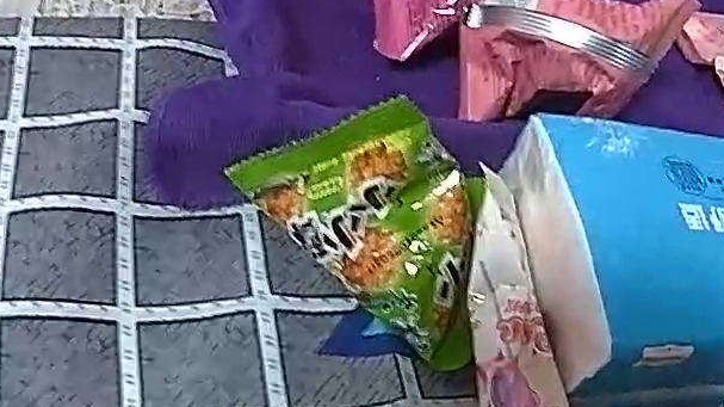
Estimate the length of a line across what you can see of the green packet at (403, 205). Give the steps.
Actual size: about 5.0 cm
Opposite edges: (335, 278), (450, 156)
Apparent size = sqrt((450 - 335)^2 + (278 - 156)^2) = 168 px
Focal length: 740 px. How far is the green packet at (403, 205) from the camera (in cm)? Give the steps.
Depth = focal length * actual size / apparent size = 740 * 5.0 / 168 = 22.0 cm
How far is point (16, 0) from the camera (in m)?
0.286
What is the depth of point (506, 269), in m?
0.202
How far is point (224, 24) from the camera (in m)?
0.274
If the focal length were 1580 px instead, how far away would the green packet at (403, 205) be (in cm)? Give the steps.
Depth = focal length * actual size / apparent size = 1580 * 5.0 / 168 = 47.0 cm
